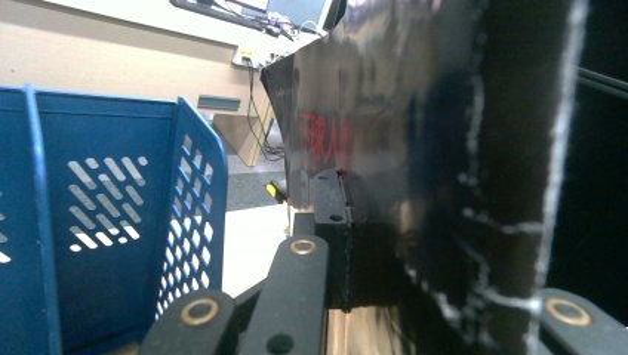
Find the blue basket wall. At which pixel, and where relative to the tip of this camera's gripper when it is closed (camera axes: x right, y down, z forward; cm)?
[111,222], offset (-17.2, 2.9, 14.2)

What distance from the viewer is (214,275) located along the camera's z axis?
210 mm

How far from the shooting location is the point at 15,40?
3.553 ft

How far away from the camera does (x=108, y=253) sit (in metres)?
0.270

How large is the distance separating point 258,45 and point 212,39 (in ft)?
0.728

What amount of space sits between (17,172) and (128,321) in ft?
0.638

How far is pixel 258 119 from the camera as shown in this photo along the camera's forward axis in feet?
6.023

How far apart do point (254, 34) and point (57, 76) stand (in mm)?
825

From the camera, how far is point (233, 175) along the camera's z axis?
1.864 m

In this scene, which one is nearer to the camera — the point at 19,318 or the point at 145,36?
the point at 19,318

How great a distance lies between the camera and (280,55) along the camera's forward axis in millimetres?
1643

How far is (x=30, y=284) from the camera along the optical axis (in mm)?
236

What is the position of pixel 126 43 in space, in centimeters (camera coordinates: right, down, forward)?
(-73.9, -52.8, 125.4)

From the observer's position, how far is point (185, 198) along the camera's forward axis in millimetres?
239

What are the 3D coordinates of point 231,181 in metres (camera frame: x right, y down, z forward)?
(-0.463, 0.020, 1.801)

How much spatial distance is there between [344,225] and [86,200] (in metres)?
0.230

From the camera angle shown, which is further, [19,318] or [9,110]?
[19,318]

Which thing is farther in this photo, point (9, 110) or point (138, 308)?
point (138, 308)
